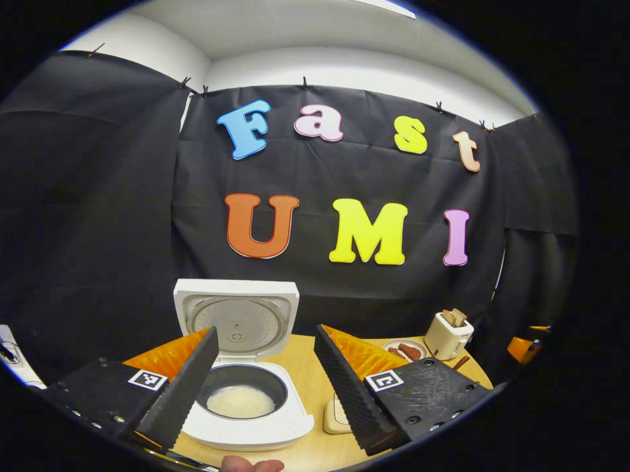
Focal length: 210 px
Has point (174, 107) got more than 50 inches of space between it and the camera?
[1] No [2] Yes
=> [1]
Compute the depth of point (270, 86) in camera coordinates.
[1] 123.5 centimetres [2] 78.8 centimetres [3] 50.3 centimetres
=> [2]
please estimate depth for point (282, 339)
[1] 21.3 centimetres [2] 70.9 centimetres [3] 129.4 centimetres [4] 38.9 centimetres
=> [4]
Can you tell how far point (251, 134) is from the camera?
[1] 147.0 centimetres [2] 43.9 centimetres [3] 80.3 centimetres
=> [3]
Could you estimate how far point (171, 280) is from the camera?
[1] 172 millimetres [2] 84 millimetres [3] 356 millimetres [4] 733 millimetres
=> [4]
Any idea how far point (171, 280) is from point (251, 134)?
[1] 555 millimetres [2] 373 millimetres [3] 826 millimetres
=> [3]
